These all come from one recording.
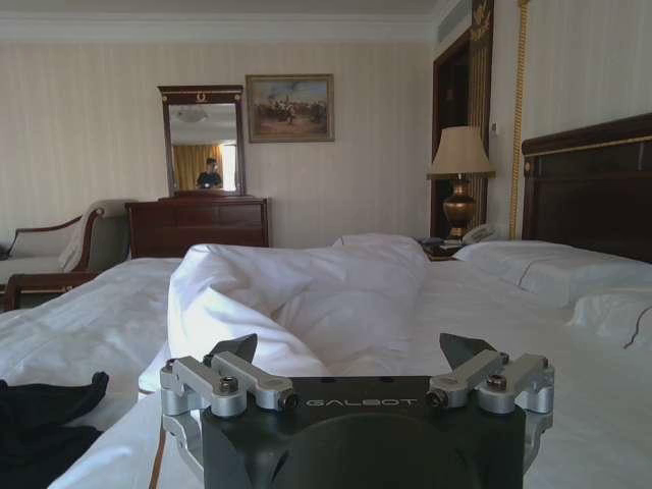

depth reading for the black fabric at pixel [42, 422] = 0.5 meters
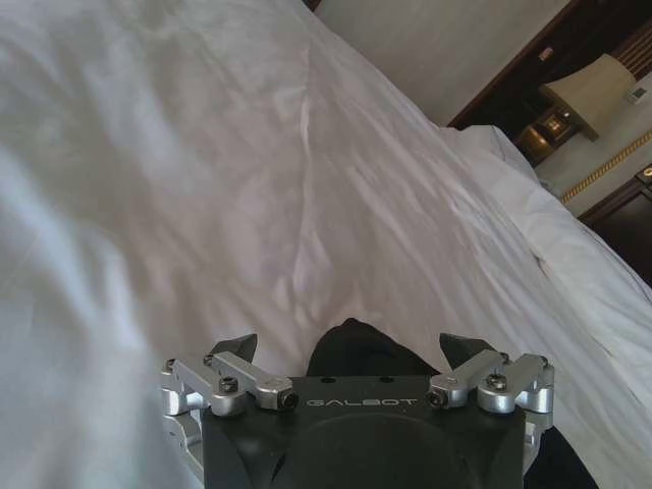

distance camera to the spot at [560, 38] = 3.0 meters
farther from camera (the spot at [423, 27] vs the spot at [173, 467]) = The spot at [423, 27]
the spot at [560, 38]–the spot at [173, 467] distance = 3.8 meters
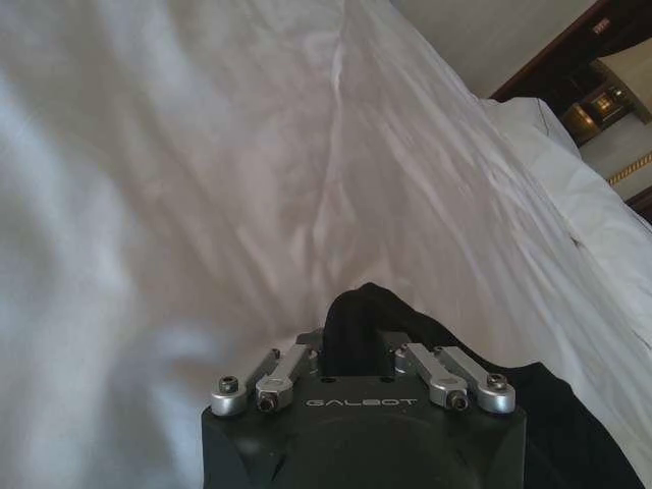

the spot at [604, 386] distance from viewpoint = 0.5 meters
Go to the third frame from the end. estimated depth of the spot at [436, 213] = 3.8 meters
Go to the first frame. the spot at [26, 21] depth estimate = 3.5 meters
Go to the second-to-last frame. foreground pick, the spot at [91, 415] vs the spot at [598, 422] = The spot at [91, 415]
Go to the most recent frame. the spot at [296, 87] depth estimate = 0.4 meters
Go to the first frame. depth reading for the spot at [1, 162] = 3.6 meters
